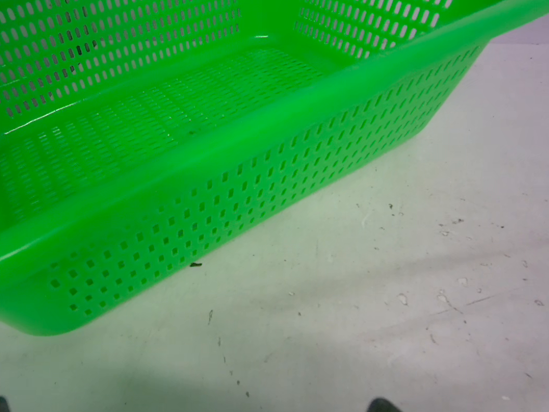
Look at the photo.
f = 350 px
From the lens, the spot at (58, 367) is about 14.9 cm away.
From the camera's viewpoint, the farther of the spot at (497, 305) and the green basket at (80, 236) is the spot at (497, 305).
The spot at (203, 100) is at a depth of 30.4 cm.
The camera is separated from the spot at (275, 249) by 20.9 cm.
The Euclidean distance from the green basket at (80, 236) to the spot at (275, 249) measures 13.1 cm.
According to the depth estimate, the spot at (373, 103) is 18.5 cm from the camera.
